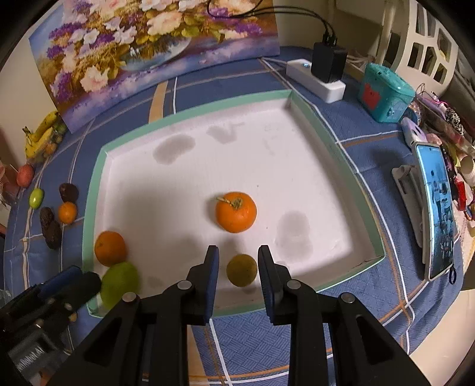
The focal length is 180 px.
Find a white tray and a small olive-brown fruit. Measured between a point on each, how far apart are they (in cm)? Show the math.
White tray: at (303, 142), depth: about 20.0 cm
Small olive-brown fruit: at (241, 269), depth: about 13.1 cm
Offset across the image: about 14.5 cm
Depth offset = 20.0 - 13.1 = 6.9 cm
Straight-line distance = sqrt(offset across the image^2 + depth offset^2) = sqrt(14.5^2 + 6.9^2) = 16.1 cm
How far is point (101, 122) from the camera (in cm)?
29.5
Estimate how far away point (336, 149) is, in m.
0.162
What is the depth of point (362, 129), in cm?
20.3
